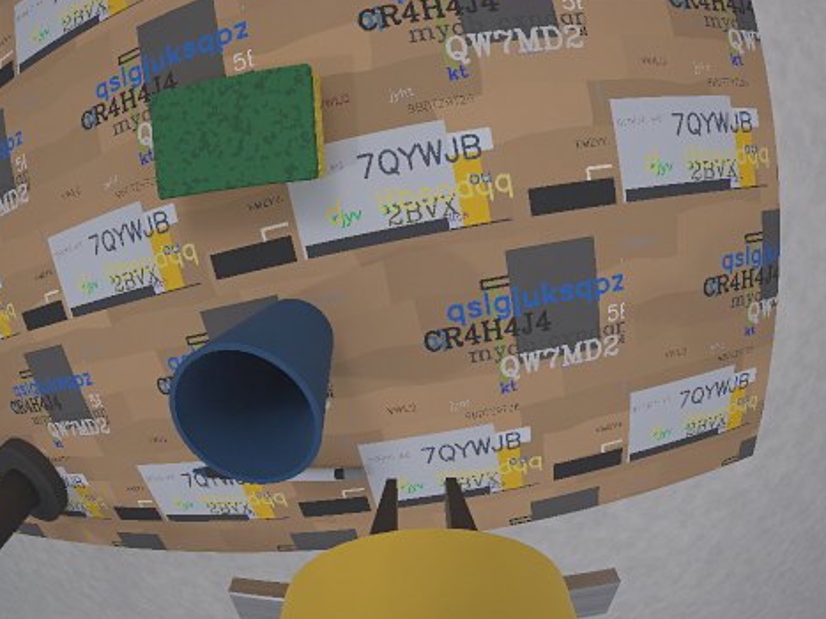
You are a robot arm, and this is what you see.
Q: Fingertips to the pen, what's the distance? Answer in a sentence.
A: The fingertips are 17.4 centimeters from the pen.
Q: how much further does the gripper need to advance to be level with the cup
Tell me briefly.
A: Something like 9.6 centimeters.
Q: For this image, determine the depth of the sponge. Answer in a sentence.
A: Its depth is about 20.7 centimeters.
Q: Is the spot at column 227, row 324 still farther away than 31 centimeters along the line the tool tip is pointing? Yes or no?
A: No.
